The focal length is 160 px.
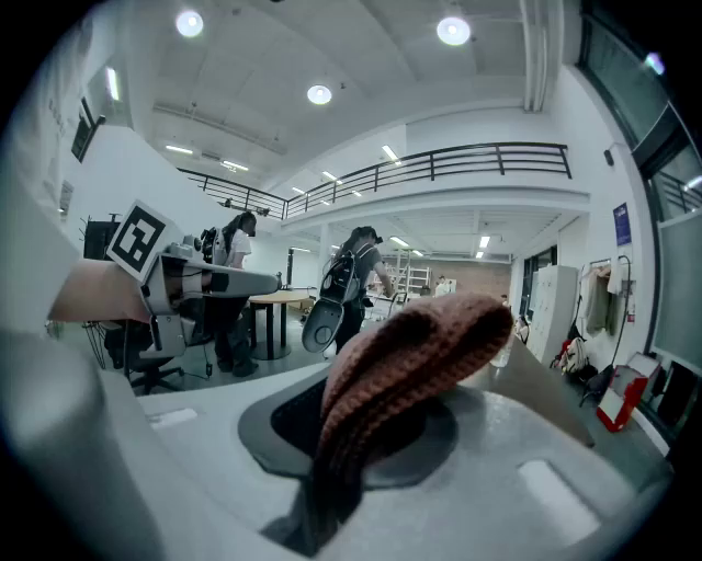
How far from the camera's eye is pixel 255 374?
143.1 centimetres

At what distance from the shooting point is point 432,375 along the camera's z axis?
0.073 metres

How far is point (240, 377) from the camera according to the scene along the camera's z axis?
52.62 inches

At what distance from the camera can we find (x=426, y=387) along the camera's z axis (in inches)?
2.84

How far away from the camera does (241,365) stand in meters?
1.367
